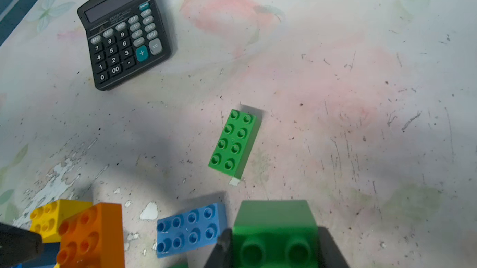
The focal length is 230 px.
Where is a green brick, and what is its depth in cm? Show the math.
Position in the image: (274, 231)
Endpoints: (232, 241), (317, 241)
Apparent span = 317 - 232 = 85 px
Actual span ≈ 3.1 cm
Distance = focal length * actual span / apparent span = 230 * 3.1 / 85 = 8.4 cm
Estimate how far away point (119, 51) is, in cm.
35.4
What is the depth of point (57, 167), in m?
0.31
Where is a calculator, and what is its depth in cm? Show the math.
Position in the image: (119, 16)
Endpoints: (88, 47), (160, 16)
Apparent span = sqrt((160 - 88)^2 + (47 - 16)^2) = 78 px
Actual span ≈ 12.6 cm
Distance = focal length * actual span / apparent span = 230 * 12.6 / 78 = 37.2 cm
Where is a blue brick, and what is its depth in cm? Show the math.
Position in the image: (192, 230)
Endpoints: (157, 239), (226, 219)
Apparent span = sqrt((226 - 157)^2 + (239 - 219)^2) = 72 px
Actual span ≈ 6.7 cm
Distance = focal length * actual span / apparent span = 230 * 6.7 / 72 = 21.4 cm
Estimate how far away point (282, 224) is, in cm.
8.7
